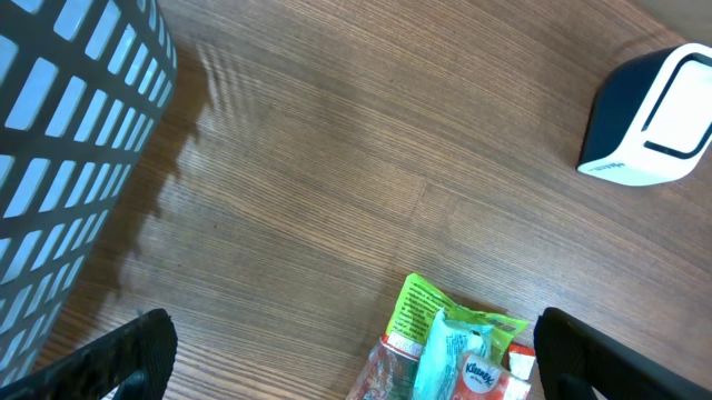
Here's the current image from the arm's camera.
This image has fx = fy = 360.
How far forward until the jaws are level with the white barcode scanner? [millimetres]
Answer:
251
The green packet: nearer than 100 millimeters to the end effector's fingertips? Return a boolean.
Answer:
false
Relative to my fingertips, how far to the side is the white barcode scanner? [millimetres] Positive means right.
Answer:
268
